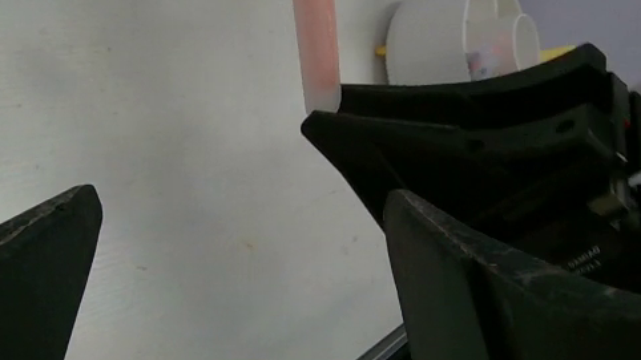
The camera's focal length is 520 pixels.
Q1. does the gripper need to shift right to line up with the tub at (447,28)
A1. Yes.

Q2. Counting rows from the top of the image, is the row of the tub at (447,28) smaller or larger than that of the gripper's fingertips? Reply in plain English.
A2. The row number is smaller for the tub at (447,28).

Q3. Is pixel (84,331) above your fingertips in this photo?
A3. No.

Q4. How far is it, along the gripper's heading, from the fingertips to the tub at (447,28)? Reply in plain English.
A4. Along the tool axis, the tub at (447,28) sits beyond the tool tip by 277 mm.

